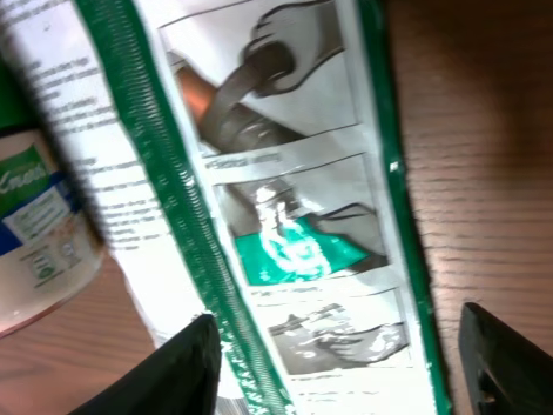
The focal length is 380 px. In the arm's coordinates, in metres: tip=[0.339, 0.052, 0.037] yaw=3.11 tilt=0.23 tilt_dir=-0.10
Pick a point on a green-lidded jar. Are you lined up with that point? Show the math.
Green-lidded jar: at (29, 246)
Where the gripper would land: (355, 264)
Offset right in the image ≈ -0.098 m
Offset up in the image ≈ 0.010 m
Image right, in the arm's axes = (cos(yaw), sin(yaw)) = (cos(3.11), sin(3.11)) = (-1.000, 0.032)
Image up, in the arm's axes = (-sin(yaw), cos(yaw)) = (-0.032, -1.000)
Move = offset right × image right + offset up × image up = -0.098 × (-1.000, 0.032) + 0.010 × (-0.032, -1.000) = (0.098, -0.013) m
New position = tip + move = (0.339, 0.052) + (0.098, -0.013) = (0.437, 0.039) m
Length of the move = √(0.098² + (-0.013)²) = 0.099 m
Lined up (within 0.02 m)? 0.099 ≥ 0.02, so no
